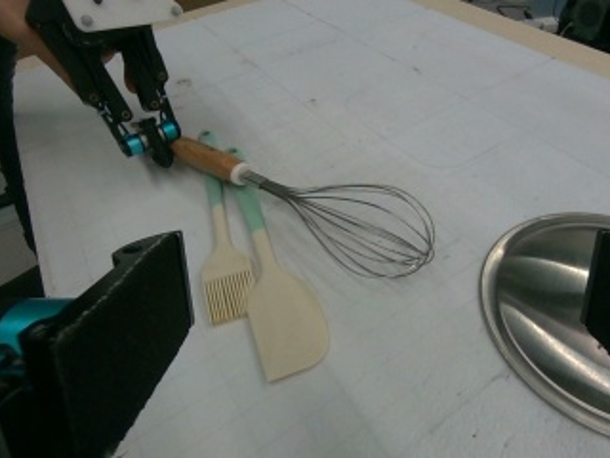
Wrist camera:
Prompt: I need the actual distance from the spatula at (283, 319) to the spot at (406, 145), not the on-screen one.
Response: 7 in

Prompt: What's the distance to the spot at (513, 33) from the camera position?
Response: 19 in

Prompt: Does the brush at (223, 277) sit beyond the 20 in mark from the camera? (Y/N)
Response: N

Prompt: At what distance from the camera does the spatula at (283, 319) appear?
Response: 10 in

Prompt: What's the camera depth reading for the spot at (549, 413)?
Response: 7 in

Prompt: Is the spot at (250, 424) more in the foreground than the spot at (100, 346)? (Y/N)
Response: N

